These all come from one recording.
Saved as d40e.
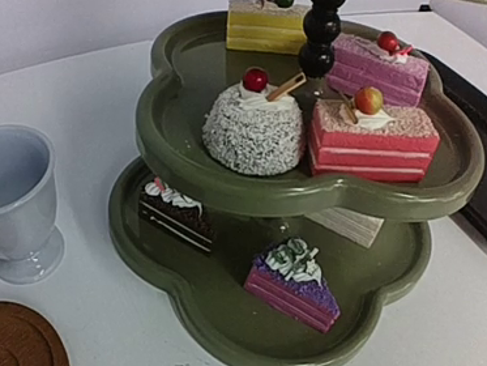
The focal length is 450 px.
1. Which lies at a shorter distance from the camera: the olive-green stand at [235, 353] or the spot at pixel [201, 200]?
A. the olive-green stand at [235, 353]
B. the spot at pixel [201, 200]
B. the spot at pixel [201, 200]
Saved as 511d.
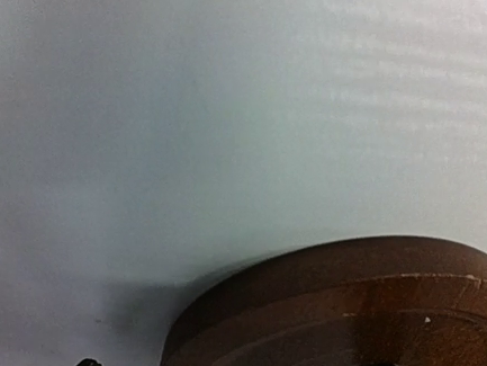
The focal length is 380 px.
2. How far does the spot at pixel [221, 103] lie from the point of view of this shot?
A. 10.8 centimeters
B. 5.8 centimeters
B. 5.8 centimeters
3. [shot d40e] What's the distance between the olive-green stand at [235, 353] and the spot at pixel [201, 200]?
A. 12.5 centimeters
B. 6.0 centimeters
A. 12.5 centimeters
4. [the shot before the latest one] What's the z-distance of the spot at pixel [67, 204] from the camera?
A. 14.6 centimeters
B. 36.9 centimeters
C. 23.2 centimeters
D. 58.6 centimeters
B. 36.9 centimeters
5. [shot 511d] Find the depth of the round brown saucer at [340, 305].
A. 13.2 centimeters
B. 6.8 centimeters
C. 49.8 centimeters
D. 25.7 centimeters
B. 6.8 centimeters
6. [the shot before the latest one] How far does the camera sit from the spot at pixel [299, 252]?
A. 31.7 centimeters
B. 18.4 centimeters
A. 31.7 centimeters
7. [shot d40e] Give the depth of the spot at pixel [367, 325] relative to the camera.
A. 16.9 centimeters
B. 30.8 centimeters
B. 30.8 centimeters
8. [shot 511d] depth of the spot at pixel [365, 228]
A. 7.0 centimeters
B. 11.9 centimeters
A. 7.0 centimeters
